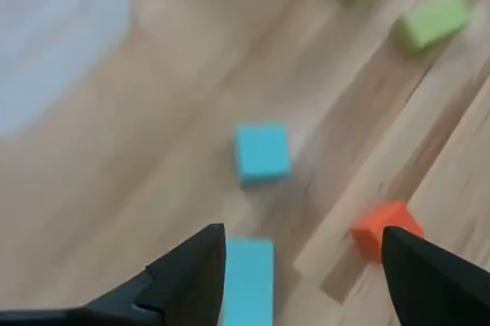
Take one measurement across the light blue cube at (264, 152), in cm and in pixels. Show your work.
True size ≈ 3.0 cm
Edges: (235, 155), (287, 151)
Size in the image = √((287 − 235)² + (155 − 151)²) = 52 px
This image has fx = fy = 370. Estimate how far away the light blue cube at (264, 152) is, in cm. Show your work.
Distance = focal length × true size ÷ size in the image = 370 × 3.0 ÷ 52 = 21.3 cm
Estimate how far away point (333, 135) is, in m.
0.255
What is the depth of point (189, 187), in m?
0.224
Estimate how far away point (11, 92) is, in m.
0.211
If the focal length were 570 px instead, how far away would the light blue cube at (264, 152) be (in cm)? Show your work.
Distance = focal length × true size ÷ size in the image = 570 × 3.0 ÷ 52 = 32.9 cm
